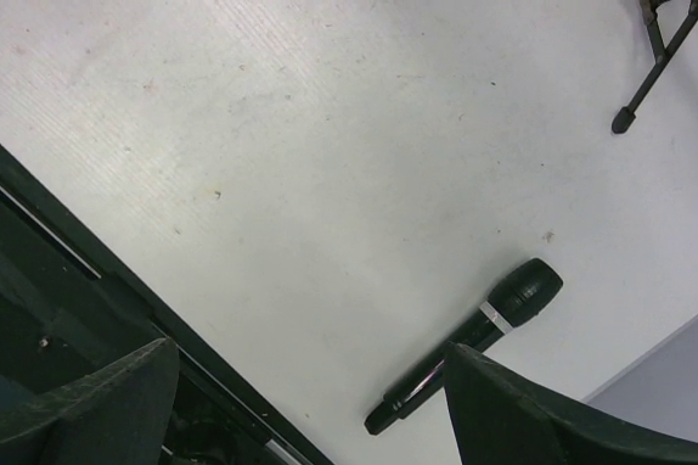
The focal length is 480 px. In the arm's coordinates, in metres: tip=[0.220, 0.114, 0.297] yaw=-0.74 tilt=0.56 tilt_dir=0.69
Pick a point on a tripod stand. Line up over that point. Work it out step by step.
Tripod stand: pixel (664, 54)
Where the gripper would land: (286, 210)
Gap right in the image: about 0.299 m
Gap up in the image: about 0.128 m
Image right, in the arm's axes = (cos(yaw), sin(yaw)) = (cos(-0.74), sin(-0.74)) = (0.738, -0.674)
Image up, in the arm's axes = (-sin(yaw), cos(yaw)) = (0.674, 0.738)
Move = gap right * image right + gap up * image up = 0.299 * (0.738, -0.674) + 0.128 * (0.674, 0.738) = (0.307, -0.107) m
Target = tip + move = (0.220, 0.114) + (0.307, -0.107) = (0.527, 0.007) m
Distance to move = sqrt(0.307^2 + (-0.107)^2) = 0.325 m
Lined up to begin with (within 0.02 m)? 0.325 >= 0.02, so no
